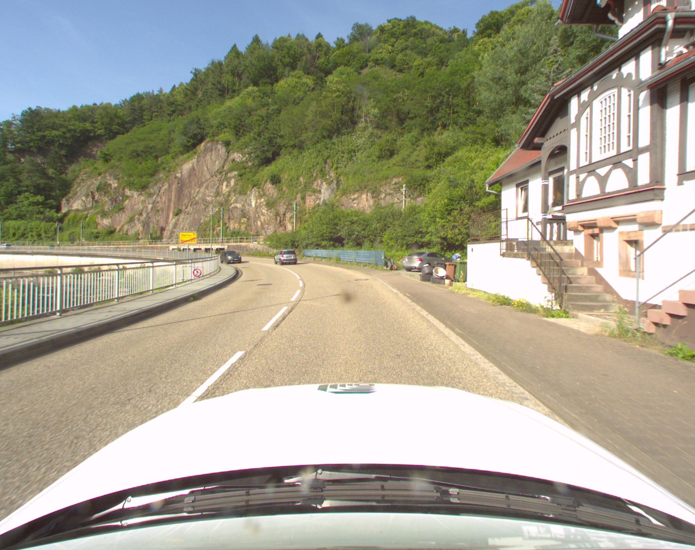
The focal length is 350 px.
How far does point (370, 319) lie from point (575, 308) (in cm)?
435

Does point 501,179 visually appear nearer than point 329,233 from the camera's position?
Yes

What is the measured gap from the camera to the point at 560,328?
631 cm

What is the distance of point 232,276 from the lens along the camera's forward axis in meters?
22.9

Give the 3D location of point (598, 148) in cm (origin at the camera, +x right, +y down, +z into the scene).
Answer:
(567, -284, 785)

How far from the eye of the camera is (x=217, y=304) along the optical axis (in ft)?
38.0

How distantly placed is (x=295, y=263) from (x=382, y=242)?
9622 mm

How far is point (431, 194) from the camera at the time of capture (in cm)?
4830

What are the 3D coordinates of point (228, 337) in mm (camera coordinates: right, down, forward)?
(-2208, 1126, 6478)

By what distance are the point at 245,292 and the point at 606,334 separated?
41.2 ft

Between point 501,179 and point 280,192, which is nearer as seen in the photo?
point 501,179

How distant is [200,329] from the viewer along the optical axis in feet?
24.9

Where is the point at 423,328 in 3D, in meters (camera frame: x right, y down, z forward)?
(1.48, 1.02, 6.96)

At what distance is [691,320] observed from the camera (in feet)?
16.4

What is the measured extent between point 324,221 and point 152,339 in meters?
36.2

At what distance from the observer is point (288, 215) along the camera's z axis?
217ft

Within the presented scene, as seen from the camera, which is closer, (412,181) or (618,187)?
(618,187)

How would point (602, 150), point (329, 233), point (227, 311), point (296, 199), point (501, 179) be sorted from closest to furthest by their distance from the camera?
point (602, 150) < point (227, 311) < point (501, 179) < point (329, 233) < point (296, 199)

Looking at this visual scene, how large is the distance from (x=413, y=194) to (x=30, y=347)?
1919 inches

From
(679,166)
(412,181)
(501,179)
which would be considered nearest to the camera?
(679,166)

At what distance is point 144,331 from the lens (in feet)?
24.9

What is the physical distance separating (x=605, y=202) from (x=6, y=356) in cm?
1146

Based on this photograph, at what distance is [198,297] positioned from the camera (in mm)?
13950
